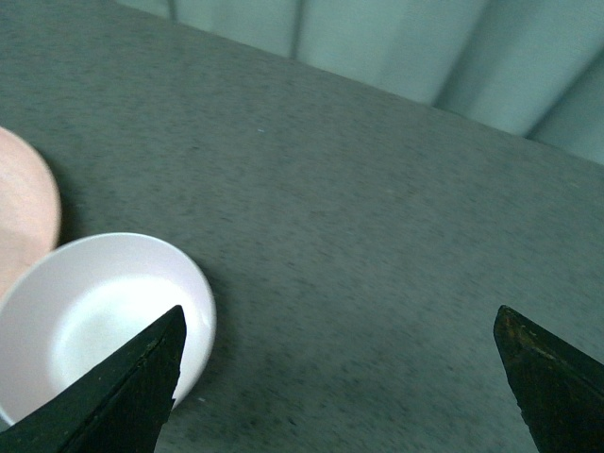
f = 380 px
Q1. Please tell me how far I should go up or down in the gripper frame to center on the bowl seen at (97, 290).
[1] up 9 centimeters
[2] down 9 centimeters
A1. 2

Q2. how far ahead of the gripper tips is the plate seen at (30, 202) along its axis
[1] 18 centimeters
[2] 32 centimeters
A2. 1

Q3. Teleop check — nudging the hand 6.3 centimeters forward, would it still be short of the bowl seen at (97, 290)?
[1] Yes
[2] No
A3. 1

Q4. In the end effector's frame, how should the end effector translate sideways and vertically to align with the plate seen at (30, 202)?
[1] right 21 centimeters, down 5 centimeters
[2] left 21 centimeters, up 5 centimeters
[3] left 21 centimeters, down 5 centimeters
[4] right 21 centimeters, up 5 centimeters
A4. 3

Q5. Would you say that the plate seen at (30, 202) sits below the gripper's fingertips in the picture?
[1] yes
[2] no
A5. 2

